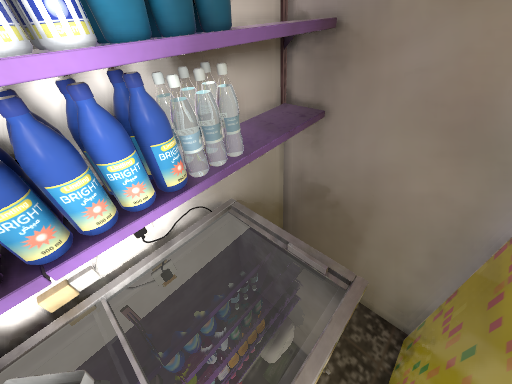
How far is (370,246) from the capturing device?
1.086 meters

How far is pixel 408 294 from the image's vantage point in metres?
1.074

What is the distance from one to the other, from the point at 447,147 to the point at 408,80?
243 mm

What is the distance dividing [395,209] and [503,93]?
480mm

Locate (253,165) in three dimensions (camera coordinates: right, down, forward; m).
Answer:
(-0.012, -0.126, 1.021)

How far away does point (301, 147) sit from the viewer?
1070 mm

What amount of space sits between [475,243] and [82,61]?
117.0 centimetres

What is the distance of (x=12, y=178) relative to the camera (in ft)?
1.033

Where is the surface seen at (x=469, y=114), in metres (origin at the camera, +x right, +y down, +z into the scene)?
(0.601, -0.218, 0.603)

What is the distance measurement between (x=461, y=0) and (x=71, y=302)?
1.313 m

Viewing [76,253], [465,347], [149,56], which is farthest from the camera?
[465,347]

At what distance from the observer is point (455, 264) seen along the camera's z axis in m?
0.840

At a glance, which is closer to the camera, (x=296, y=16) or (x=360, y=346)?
(x=296, y=16)

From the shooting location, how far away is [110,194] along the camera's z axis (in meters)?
0.526

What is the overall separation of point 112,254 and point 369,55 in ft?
3.403

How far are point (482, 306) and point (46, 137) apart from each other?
106.0 centimetres

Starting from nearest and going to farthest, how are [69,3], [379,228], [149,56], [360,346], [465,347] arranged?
[69,3], [149,56], [465,347], [379,228], [360,346]

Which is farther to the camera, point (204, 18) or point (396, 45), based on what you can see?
point (396, 45)

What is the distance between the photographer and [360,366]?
1.131m

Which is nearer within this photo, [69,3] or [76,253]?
[69,3]

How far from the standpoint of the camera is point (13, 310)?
21.16 inches

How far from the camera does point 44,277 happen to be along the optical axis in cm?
36.4

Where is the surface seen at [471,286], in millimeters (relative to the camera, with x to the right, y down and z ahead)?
(727, 319, 722)
